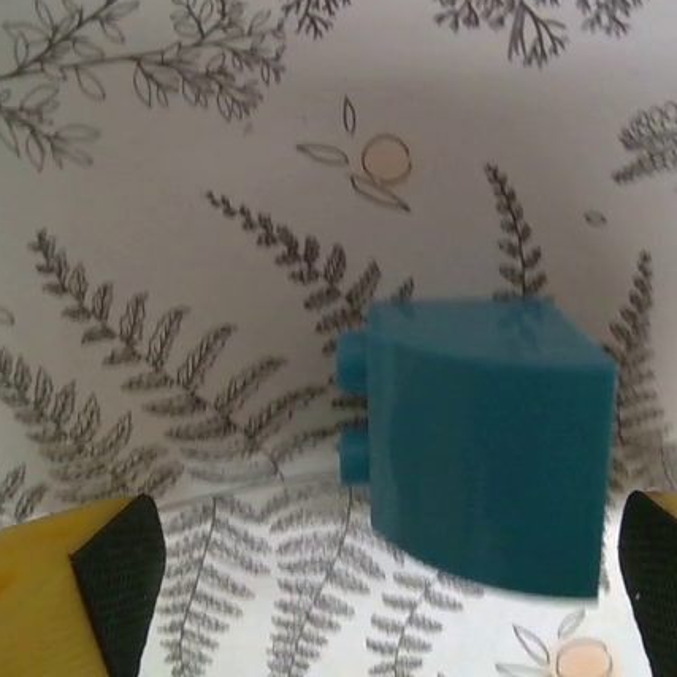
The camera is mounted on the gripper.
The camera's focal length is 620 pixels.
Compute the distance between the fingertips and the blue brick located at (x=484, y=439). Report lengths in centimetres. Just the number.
3.0
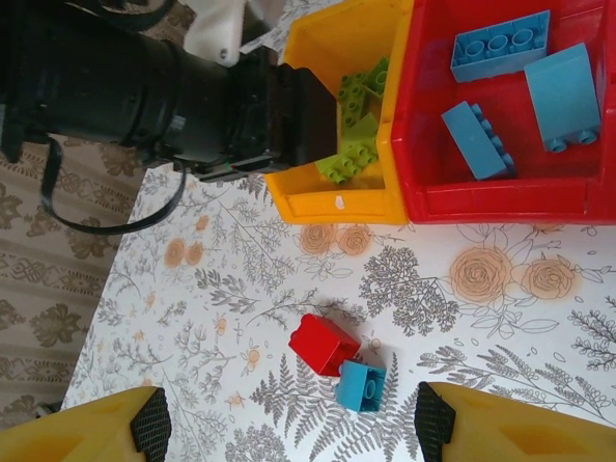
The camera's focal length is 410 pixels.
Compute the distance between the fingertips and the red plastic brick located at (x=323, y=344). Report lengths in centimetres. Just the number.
21.7
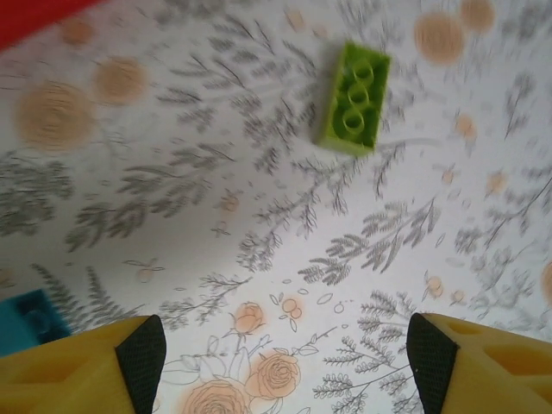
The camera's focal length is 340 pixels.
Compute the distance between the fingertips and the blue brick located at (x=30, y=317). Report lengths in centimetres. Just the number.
14.3
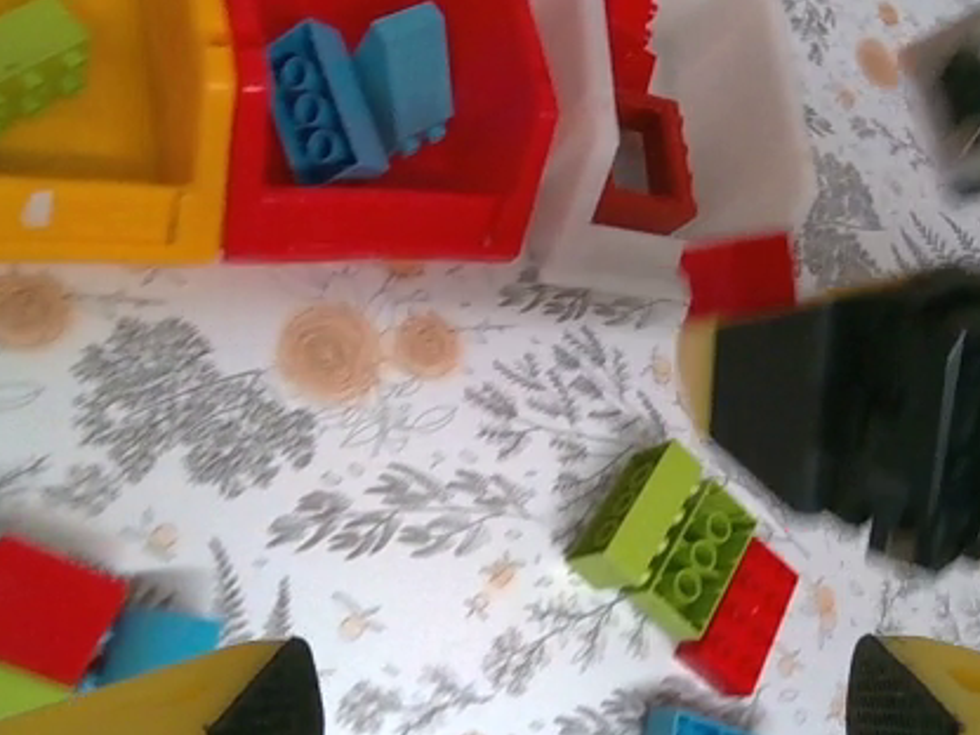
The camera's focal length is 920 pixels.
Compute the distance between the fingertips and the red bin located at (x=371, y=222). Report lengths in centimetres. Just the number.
27.1
